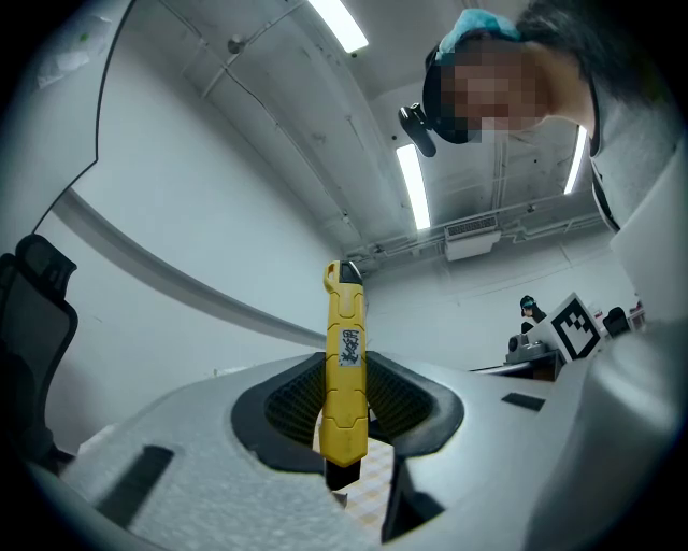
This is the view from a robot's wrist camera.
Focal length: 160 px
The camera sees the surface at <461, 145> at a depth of 4.9 ft.
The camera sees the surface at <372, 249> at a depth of 8.8 ft.
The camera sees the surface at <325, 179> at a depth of 6.1 ft.
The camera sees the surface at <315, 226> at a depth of 7.5 ft.
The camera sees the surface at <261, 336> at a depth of 4.3 ft.
